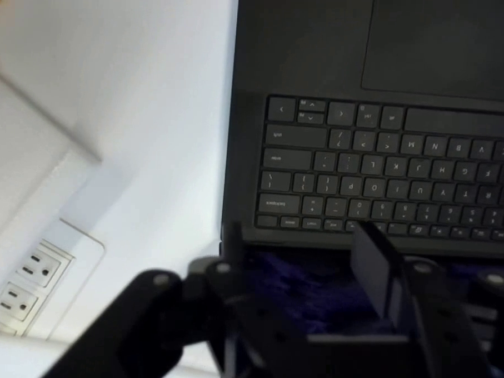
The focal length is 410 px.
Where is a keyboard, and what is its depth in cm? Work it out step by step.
Position in the image: (445, 174)
Edges: (414, 236), (422, 108)
Span in the image = √((422 − 414)² + (236 − 108)²) = 128 px
Physical span ≈ 10.4 cm
Depth = focal length × physical span ÷ span in the image = 410 × 10.4 ÷ 128 = 33.3 cm
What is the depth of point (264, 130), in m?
0.310
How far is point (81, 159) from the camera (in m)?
0.290
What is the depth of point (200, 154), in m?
0.320
